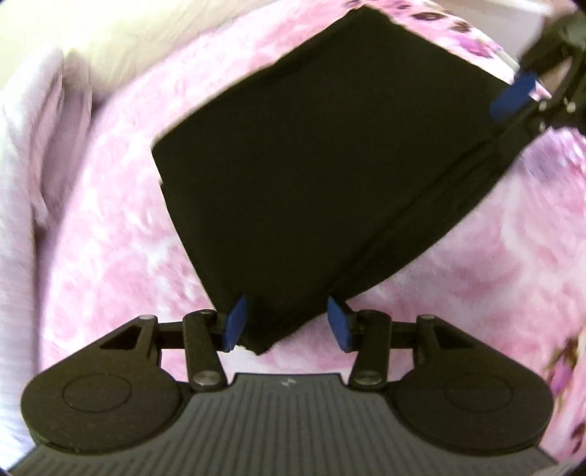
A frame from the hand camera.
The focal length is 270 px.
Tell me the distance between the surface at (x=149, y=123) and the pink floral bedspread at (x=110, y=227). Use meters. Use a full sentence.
The real-world distance between the surface at (x=149, y=123) and the pink floral bedspread at (x=110, y=227) is approximately 0.200 m.
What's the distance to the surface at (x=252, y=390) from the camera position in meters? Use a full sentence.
Seen from the camera, the surface at (x=252, y=390) lies at a depth of 0.058 m.
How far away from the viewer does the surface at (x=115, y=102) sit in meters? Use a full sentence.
From where the picture was taken, the surface at (x=115, y=102) is about 0.504 m away.
